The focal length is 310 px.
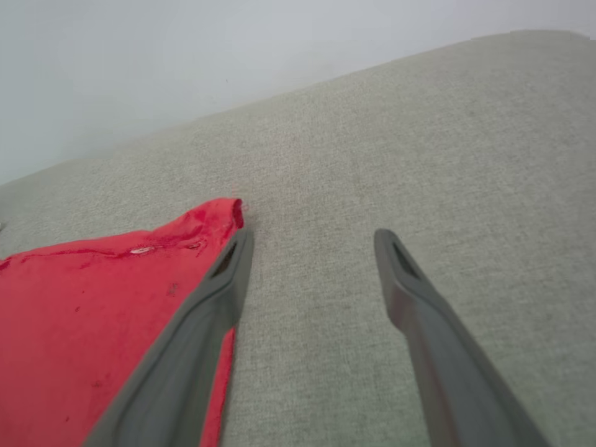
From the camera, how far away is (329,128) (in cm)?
24.9

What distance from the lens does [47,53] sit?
444 millimetres

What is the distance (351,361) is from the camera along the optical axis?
5.32 inches

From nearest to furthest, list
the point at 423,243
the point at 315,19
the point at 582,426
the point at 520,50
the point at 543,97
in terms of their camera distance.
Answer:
the point at 582,426 < the point at 423,243 < the point at 543,97 < the point at 520,50 < the point at 315,19

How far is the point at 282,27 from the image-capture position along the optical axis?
0.434 metres

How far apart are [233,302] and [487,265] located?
4.93 inches

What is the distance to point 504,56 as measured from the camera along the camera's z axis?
0.861ft

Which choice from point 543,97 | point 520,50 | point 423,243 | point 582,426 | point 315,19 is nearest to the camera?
point 582,426

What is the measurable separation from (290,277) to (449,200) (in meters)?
0.102

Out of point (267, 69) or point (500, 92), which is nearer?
point (500, 92)

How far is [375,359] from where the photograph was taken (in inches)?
5.22

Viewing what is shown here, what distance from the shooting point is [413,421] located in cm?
11.7

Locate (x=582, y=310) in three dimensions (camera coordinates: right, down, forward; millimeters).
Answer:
(123, 38, 122)

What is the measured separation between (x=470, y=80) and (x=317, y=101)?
0.134 meters

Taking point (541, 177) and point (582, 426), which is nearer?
point (582, 426)

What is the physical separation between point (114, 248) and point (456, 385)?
0.742 feet

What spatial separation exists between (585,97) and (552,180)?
3.90 inches

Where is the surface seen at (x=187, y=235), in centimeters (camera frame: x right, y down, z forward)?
(-7.1, 0.7, 19.8)

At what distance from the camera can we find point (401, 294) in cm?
7.9

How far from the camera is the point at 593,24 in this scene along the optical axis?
1.412 feet

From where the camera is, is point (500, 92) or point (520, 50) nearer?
point (500, 92)

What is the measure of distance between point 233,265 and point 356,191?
124mm

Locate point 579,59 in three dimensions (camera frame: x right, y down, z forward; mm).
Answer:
(239, -139, 234)
